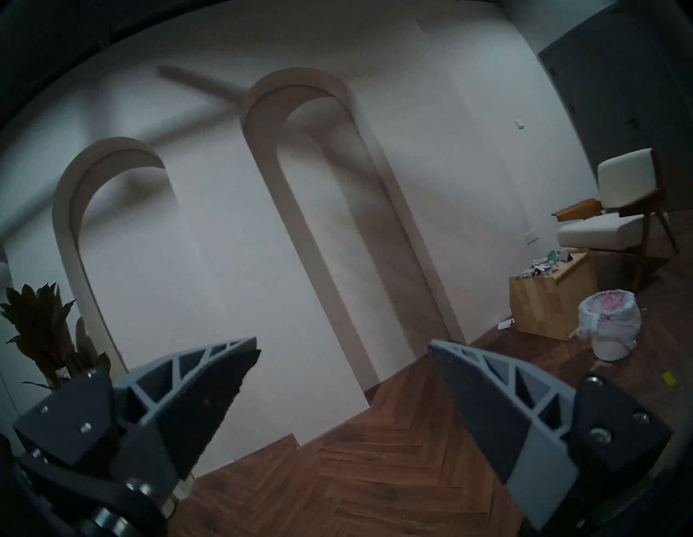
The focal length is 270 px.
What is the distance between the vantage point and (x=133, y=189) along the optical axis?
149.4cm

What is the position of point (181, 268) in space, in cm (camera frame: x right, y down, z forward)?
(-99.5, -0.5, 155.3)

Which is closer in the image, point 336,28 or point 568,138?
point 336,28

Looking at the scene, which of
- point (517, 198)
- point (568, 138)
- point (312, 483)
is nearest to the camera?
point (312, 483)

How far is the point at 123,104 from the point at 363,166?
1.627 m

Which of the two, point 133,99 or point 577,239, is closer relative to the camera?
point 133,99

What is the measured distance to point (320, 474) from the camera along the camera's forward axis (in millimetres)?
1199

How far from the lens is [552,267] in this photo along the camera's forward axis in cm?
132.6

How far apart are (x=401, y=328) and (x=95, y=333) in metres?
1.951

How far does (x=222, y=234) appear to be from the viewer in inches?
56.84

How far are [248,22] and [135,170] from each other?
1.274 meters

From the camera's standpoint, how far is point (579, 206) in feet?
5.800

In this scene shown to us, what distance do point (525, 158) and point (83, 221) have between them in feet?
11.803

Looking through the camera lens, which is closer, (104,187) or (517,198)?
(104,187)

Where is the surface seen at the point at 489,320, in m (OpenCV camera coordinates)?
(1.056, 0.373, 1.831)

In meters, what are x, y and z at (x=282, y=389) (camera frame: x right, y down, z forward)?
(-0.352, 0.697, 1.485)

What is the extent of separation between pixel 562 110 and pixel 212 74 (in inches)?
140.46

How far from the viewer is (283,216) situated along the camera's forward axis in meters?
1.724

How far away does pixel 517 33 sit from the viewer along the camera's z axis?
243.3cm

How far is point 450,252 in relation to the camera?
1775 mm

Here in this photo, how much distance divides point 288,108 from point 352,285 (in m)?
1.327

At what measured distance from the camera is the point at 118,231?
1469 millimetres

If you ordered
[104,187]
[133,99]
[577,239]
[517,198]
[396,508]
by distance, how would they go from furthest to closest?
[517,198] → [577,239] → [104,187] → [133,99] → [396,508]
